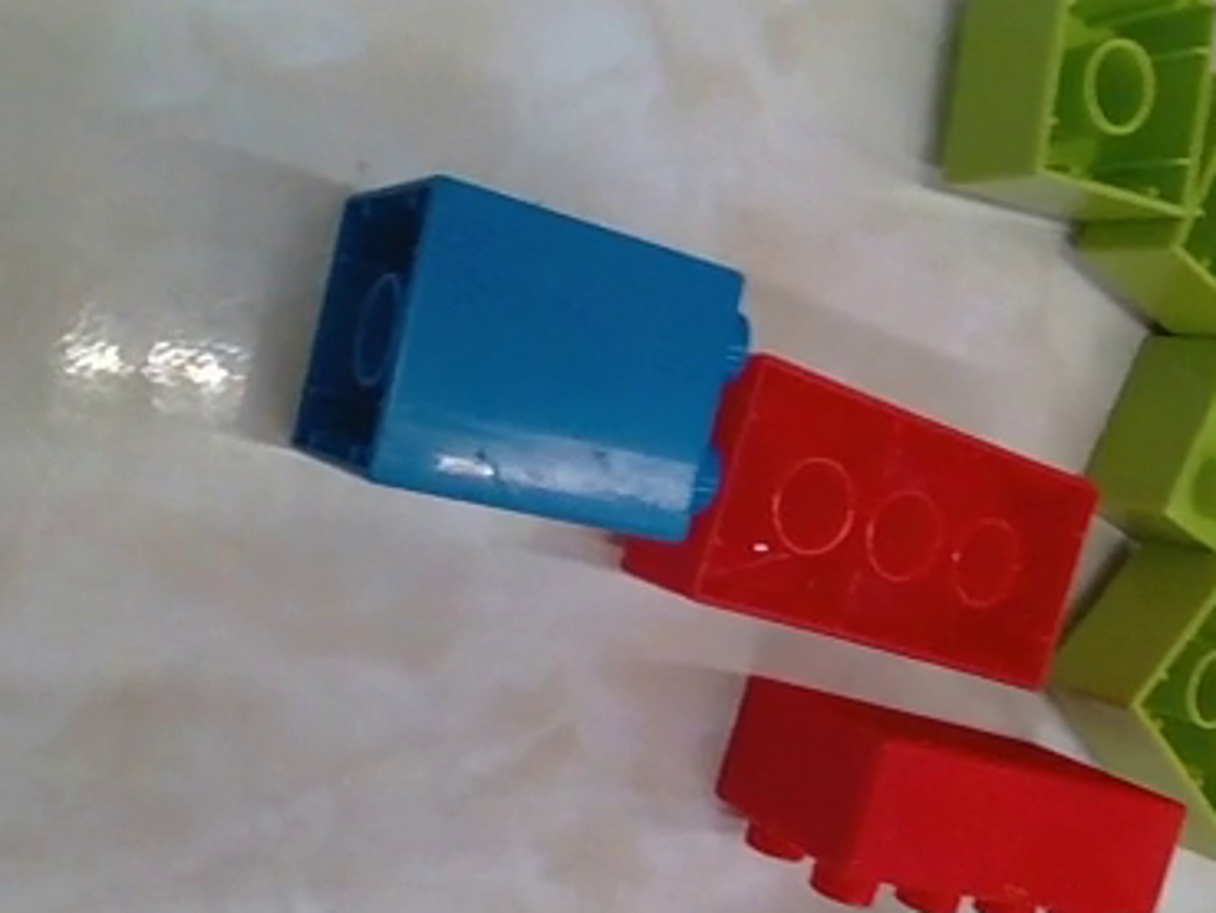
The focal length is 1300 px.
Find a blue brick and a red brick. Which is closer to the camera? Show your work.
Blue brick: at (525, 357), depth ≈ 13.5 cm
Red brick: at (881, 522), depth ≈ 17.2 cm
Comparison: 13.5 < 17.2
Answer: blue brick
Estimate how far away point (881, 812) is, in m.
0.169
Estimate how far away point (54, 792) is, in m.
0.150
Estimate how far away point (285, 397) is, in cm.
15.6
